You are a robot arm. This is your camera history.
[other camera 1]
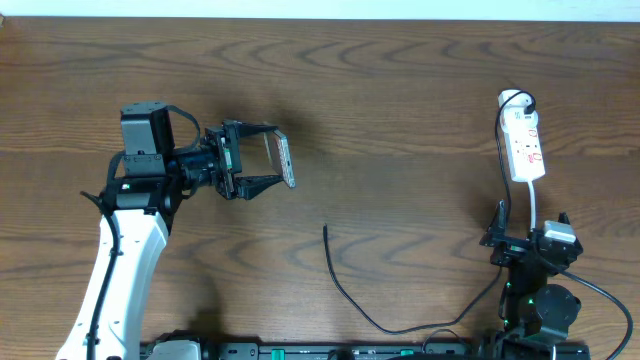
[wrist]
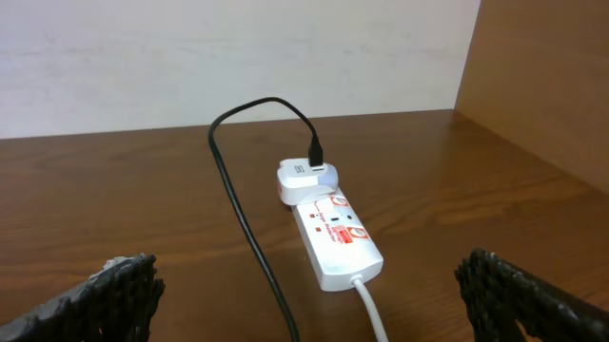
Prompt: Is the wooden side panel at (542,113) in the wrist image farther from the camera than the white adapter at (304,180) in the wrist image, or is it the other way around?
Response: The wooden side panel.

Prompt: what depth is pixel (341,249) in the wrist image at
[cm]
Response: 29.2 centimeters.

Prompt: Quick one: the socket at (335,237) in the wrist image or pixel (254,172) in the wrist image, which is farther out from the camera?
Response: Pixel (254,172) in the wrist image.

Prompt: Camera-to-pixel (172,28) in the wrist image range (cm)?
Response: 50.5 centimeters.

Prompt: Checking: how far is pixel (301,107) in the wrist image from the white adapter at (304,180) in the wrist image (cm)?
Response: 31.8 centimeters.

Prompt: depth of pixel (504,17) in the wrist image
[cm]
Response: 56.3 centimeters.

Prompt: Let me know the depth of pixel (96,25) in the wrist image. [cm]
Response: 47.8 centimeters.

